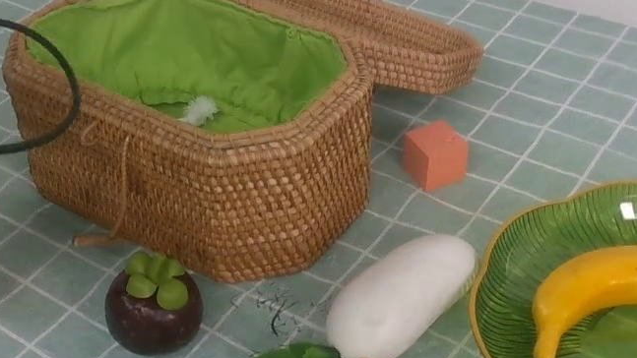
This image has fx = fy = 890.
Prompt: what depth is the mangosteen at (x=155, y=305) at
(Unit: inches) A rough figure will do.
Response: 22in.

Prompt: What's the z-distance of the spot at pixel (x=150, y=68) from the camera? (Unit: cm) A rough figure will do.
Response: 75cm.

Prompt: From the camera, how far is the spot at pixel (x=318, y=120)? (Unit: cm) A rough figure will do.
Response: 57cm.

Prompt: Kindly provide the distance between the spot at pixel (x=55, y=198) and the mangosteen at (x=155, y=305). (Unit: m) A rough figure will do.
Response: 0.18m.

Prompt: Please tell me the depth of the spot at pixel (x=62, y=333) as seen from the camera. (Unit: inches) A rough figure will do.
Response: 24in.

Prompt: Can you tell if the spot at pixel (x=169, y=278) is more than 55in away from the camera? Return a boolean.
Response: False

